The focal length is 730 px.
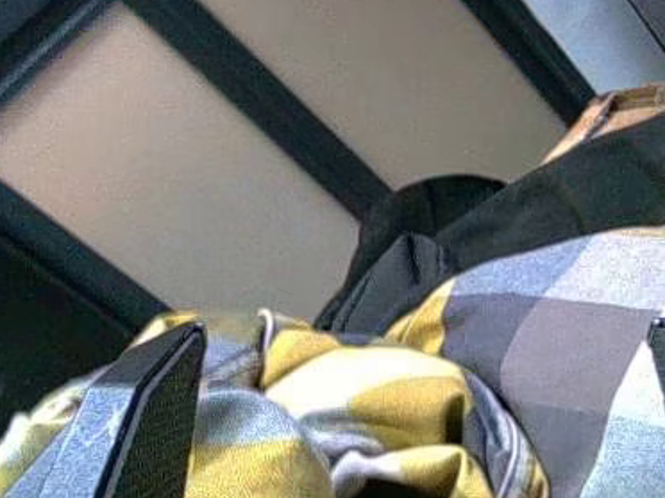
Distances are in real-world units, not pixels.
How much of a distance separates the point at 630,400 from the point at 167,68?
73.0 centimetres

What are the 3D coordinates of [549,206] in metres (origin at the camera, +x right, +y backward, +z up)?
(0.075, -0.249, 0.015)

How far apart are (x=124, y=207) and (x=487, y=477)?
665mm

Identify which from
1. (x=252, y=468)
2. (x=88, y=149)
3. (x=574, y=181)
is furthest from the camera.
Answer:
(x=88, y=149)

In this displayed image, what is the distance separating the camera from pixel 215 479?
6.40 inches

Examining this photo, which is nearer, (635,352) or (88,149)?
(635,352)

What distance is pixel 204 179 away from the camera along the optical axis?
81.7 cm

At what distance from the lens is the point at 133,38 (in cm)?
78.6

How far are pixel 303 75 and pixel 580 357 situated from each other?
0.746 m

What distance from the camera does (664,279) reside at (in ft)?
0.566

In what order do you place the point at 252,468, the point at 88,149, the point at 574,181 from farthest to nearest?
the point at 88,149, the point at 574,181, the point at 252,468

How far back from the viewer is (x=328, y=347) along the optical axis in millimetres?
220

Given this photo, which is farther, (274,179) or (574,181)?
(274,179)

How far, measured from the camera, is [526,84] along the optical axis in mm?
1039

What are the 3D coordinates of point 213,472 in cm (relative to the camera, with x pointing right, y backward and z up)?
(-2.7, -16.4, -5.1)

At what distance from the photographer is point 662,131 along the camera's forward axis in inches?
9.28

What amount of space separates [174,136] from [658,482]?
0.723m

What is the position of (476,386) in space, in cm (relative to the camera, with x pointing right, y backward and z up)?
(3.6, -17.9, -3.4)

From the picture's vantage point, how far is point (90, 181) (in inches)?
29.69

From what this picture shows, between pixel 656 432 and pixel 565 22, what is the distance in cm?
102.5

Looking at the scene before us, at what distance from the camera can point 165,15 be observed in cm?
80.6

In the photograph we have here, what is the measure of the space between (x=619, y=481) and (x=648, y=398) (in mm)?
20
